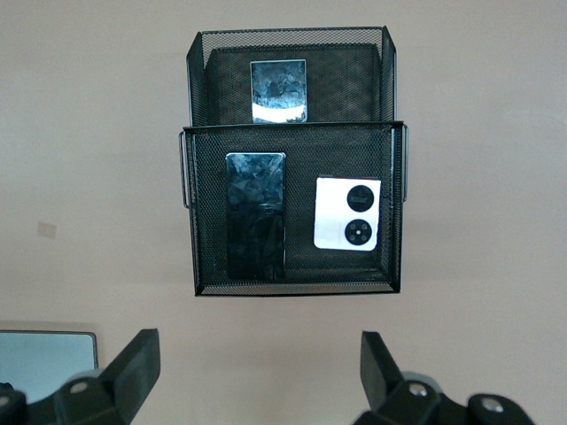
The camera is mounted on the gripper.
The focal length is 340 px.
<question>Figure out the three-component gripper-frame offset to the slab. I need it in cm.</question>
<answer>To get to the slab: 2.3 centimeters left, 2.6 centimeters up and 25.8 centimeters forward.</answer>
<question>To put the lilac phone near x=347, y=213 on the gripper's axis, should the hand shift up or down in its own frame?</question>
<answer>To aim directly at the lilac phone near x=347, y=213, the end effector must shift, in its own frame, up.</answer>
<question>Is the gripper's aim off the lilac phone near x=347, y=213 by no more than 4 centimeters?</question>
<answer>No</answer>
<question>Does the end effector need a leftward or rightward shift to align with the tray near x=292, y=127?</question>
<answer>Going by the photo, right.</answer>
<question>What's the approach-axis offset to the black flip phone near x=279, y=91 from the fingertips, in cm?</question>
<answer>30.7 centimeters forward.</answer>
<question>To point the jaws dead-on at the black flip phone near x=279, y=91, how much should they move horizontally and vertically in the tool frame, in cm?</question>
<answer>0.6 centimeters right and 18.5 centimeters up to line up with the black flip phone near x=279, y=91.</answer>
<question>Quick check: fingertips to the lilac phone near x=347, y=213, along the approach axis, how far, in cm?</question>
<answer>Looks like 24.4 centimeters.</answer>
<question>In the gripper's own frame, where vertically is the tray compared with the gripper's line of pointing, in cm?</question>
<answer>Shift 13.2 centimeters up to line up.</answer>
